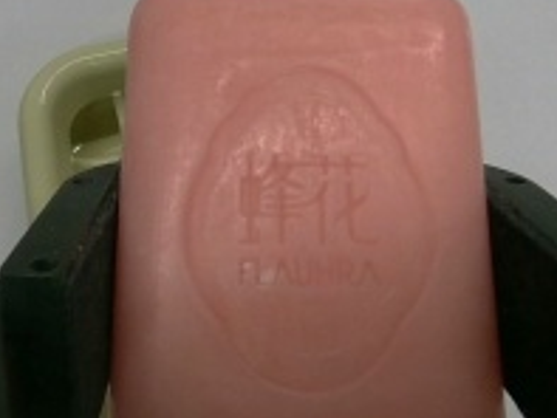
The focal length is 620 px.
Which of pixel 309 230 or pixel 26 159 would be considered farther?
pixel 26 159

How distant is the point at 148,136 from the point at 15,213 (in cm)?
11.6

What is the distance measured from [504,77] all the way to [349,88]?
14.0 centimetres

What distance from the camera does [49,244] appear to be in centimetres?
6.9

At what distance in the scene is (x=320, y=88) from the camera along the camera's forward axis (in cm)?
7.5

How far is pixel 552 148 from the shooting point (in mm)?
192

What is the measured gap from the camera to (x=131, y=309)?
0.240 ft

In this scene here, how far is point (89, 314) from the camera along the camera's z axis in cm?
7.0

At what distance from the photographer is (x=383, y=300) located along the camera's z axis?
0.072 meters

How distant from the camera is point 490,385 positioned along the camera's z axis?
0.077 metres

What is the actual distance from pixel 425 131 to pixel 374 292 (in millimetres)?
20

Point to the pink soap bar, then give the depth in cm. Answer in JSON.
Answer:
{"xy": [306, 244], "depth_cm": 7.2}

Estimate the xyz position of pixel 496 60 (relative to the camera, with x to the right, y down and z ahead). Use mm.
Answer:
(69, -48, 199)

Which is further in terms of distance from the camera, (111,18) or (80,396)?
(111,18)

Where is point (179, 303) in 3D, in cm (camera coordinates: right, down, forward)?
(-1.2, 1.1, 7.1)

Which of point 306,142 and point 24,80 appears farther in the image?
point 24,80

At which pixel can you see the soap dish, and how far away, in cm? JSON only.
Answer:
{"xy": [69, 117], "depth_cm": 15.8}

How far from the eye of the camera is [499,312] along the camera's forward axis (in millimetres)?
82
